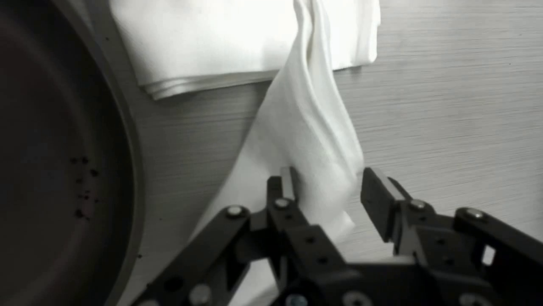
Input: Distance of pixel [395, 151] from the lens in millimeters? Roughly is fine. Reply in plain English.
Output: The distance between the camera and pixel [395, 151] comes out to 285 mm.
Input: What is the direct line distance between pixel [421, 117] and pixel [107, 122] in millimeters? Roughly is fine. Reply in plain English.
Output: The estimated distance from pixel [107, 122] to pixel [421, 117] is 258 mm.
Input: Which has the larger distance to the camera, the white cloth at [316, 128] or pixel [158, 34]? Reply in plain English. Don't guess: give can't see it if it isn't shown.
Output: Given the white cloth at [316, 128] and pixel [158, 34], the farther one from the lens is pixel [158, 34].
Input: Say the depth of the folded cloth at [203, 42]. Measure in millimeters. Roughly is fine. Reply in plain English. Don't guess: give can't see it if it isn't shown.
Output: The folded cloth at [203, 42] has a depth from the camera of 209 mm.
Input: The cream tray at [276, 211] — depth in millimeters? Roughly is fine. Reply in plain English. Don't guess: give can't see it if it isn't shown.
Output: can't see it
